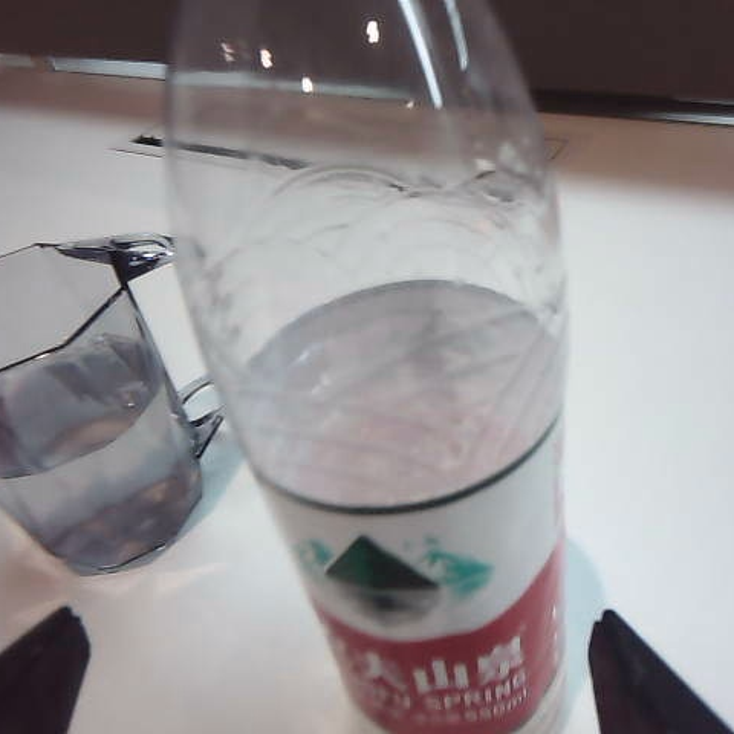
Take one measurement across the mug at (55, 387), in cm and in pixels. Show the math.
True size ≈ 12.3 cm
Edge pixels: (16, 249), (108, 573)
Size in the image = √((108 - 16)² + (573 - 249)²) = 337 px
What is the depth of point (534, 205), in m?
0.429
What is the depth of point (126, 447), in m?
0.235
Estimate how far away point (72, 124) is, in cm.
68.7
